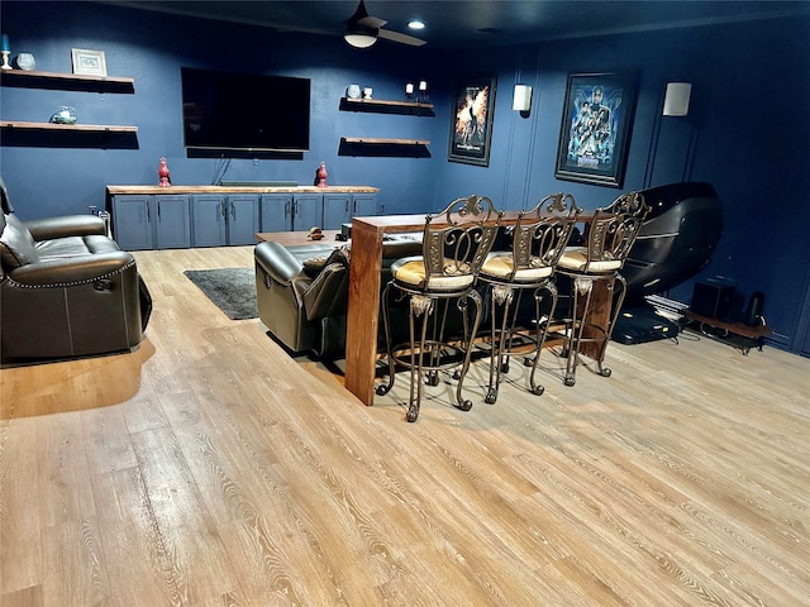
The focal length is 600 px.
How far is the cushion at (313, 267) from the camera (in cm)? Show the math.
Edge pixels: (302, 263), (326, 263)
Real span ≈ 14.4 cm
Span in pixels = 326 − 302 = 24 px
Distance = focal length × real span ÷ span in pixels = 600 × 14.4 ÷ 24 = 360.0 cm
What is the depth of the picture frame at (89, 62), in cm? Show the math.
Edge pixels: (71, 62), (106, 62)
Real span ≈ 34.8 cm
Span in pixels = 106 − 71 = 35 px
Distance = focal length × real span ÷ span in pixels = 600 × 34.8 ÷ 35 = 596.6 cm
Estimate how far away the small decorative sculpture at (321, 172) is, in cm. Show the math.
Edge pixels: (321, 161), (320, 187)
Real span ≈ 33.5 cm
Span in pixels = √((321 − 320)² + (187 − 161)²) = 26 px
Distance = focal length × real span ÷ span in pixels = 600 × 33.5 ÷ 26 = 773.1 cm
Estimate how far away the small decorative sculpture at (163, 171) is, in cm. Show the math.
Edge pixels: (163, 156), (165, 187)
Real span ≈ 33.8 cm
Span in pixels = √((165 − 163)² + (187 − 156)²) = 31 px
Distance = focal length × real span ÷ span in pixels = 600 × 33.8 ÷ 31 = 654.2 cm
